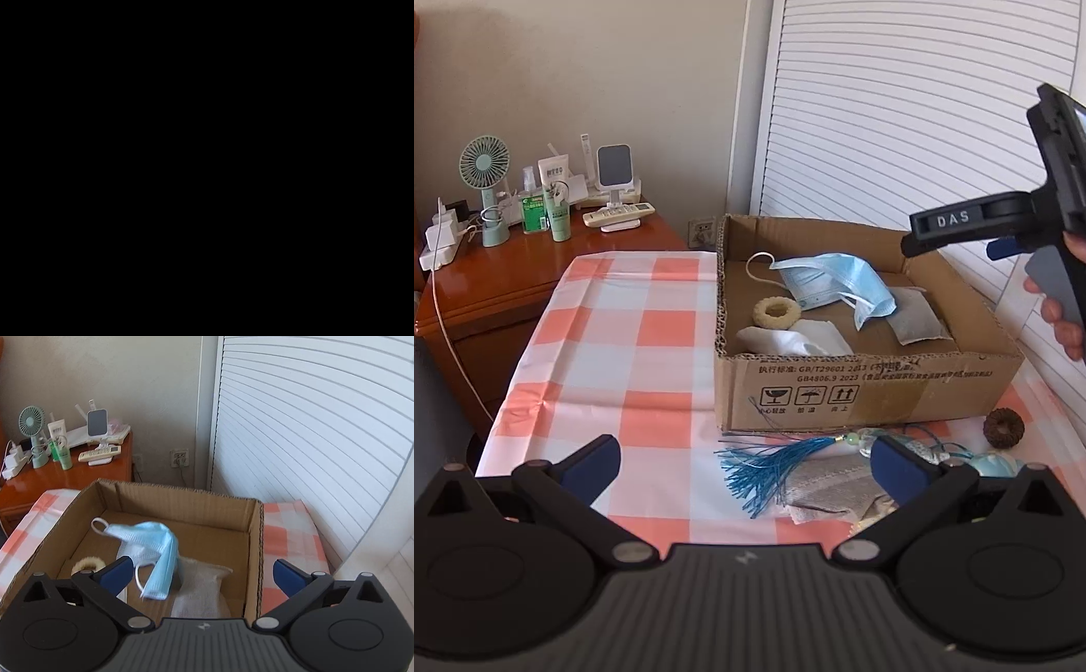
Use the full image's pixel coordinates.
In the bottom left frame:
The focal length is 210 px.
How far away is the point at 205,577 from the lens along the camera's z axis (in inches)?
8.87

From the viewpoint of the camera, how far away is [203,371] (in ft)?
2.399

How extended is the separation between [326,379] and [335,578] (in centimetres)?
32.1

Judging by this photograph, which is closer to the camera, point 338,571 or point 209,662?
point 209,662

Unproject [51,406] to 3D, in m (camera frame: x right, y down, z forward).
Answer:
(-0.608, -0.391, 0.629)

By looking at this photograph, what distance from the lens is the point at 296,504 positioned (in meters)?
0.405

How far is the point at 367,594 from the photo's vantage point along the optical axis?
6.8 cm

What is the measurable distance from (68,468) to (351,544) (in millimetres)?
730

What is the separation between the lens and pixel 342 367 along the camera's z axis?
0.773 ft

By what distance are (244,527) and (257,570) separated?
0.117 metres

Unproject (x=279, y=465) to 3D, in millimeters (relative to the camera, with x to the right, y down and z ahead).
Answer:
(166, -89, 471)

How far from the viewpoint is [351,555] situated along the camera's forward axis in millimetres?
244

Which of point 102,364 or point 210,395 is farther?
point 210,395

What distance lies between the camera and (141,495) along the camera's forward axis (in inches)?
12.30

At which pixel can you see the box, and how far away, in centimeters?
(182, 501), 30.7 centimeters

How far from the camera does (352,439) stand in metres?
0.261

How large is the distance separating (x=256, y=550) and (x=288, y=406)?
319mm

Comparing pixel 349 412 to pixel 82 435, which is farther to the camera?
pixel 82 435
